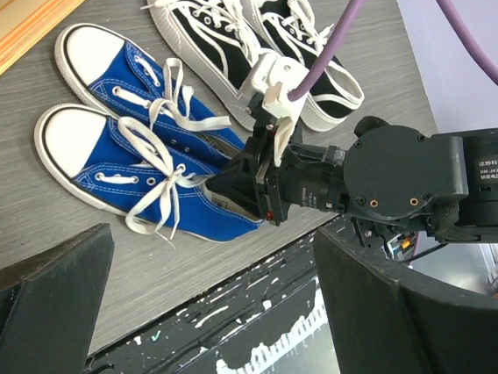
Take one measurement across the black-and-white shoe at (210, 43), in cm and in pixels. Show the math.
Physical span ≈ 8.7 cm
Edges: (188, 64), (242, 15)
Span in the image = sqrt((242 - 188)^2 + (64 - 15)^2) = 73 px
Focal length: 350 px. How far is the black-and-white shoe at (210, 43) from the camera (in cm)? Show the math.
Distance from the camera = focal length * physical span / span in the image = 350 * 8.7 / 73 = 41.7 cm
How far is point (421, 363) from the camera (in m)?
0.072
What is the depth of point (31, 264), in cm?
9.6
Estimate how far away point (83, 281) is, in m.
0.116
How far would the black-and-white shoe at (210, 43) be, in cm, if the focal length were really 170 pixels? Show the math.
Distance from the camera = focal length * physical span / span in the image = 170 * 8.7 / 73 = 20.3 cm
